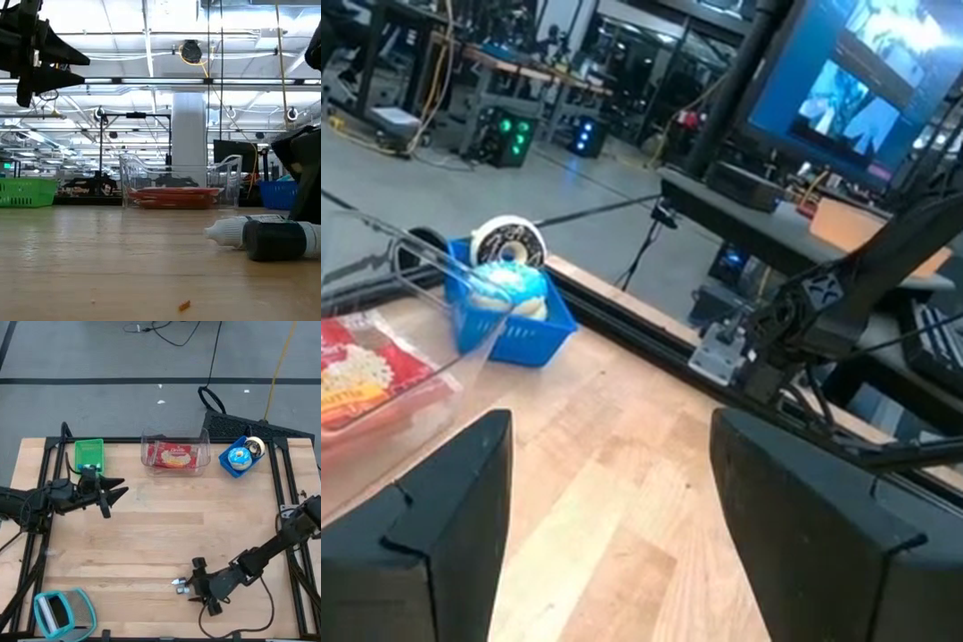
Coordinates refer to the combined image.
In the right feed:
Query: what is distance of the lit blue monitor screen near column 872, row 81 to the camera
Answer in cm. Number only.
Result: 116.0
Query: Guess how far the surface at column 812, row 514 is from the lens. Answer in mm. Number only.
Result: 75
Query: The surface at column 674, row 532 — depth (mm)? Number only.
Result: 437
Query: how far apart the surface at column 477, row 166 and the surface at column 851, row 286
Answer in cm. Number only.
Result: 424.8
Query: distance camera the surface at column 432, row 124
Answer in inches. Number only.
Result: 165.7
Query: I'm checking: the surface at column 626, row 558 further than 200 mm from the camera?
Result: Yes.
